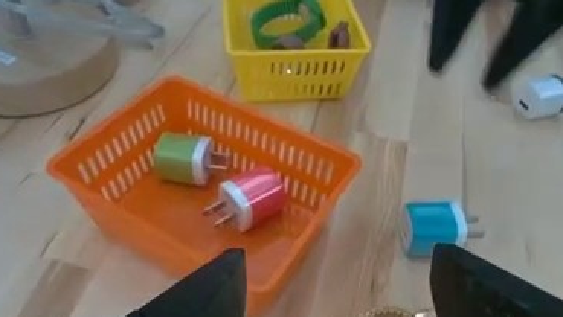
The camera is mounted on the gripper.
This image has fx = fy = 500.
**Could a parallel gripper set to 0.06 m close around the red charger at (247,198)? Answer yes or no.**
yes

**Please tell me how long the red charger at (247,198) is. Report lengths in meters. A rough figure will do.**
0.05 m

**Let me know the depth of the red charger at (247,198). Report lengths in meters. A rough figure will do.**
0.31 m

